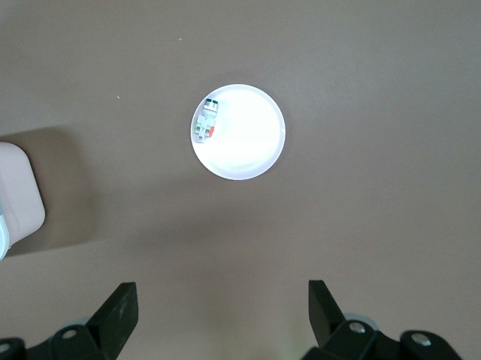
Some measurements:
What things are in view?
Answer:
White round dish, small labelled item, white container, black gripper fingers
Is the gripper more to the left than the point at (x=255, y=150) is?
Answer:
Yes.
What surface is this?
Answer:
A plain grey-beige surface
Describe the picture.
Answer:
A robot's black gripper fingers are at the bottom edge, above a plain grey-beige surface with a round white dish holding a small labelled item and part of a white container at the left.
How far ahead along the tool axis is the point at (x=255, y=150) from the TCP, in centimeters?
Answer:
43.2 cm.
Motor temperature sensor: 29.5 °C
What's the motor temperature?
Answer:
The motor temperature is 29.5 °C.
